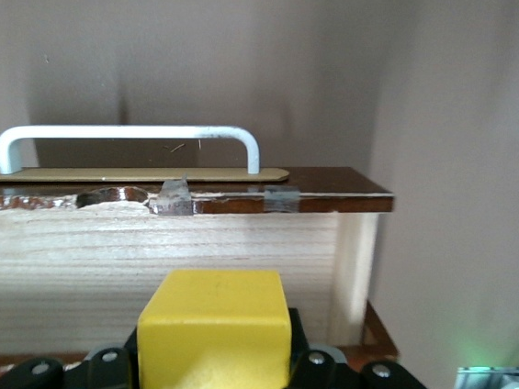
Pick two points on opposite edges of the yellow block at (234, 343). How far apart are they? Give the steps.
Actual span ≈ 5.0 cm
Edges: (138, 343), (289, 343)
Apparent span = 289 − 138 = 151 px
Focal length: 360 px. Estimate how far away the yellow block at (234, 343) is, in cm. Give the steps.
Depth = focal length × actual span ÷ apparent span = 360 × 5.0 ÷ 151 = 11.9 cm
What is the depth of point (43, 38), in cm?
33.9
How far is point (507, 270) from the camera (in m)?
0.451
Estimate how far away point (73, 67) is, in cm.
34.9
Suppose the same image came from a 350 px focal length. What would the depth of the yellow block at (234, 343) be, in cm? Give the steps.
Depth = focal length × actual span ÷ apparent span = 350 × 5.0 ÷ 151 = 11.6 cm
